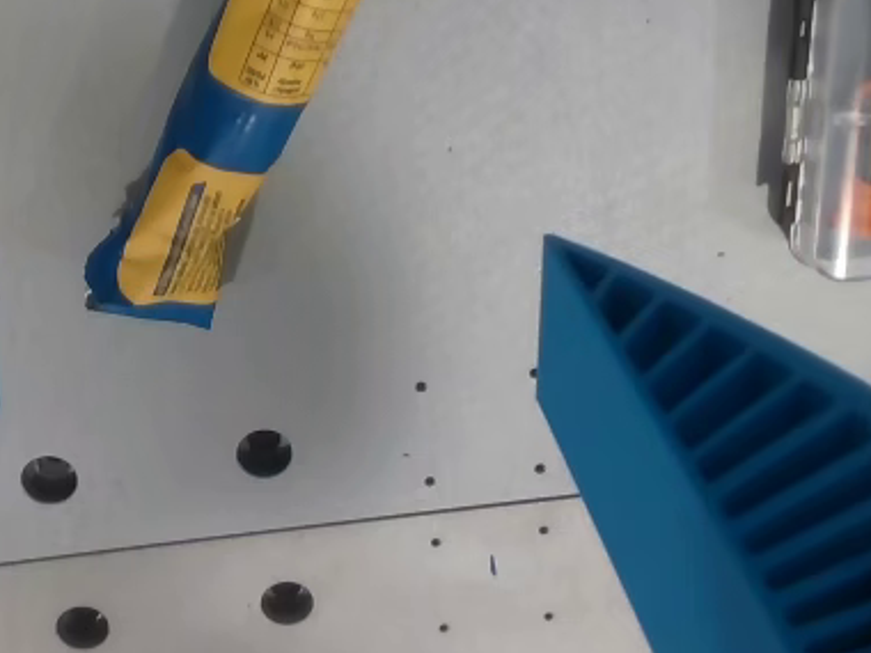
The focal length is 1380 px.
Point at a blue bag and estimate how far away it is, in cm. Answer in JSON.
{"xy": [262, 63], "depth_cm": 35.6}
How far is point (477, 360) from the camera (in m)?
0.439
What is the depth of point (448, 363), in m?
0.439
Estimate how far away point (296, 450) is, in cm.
45.2
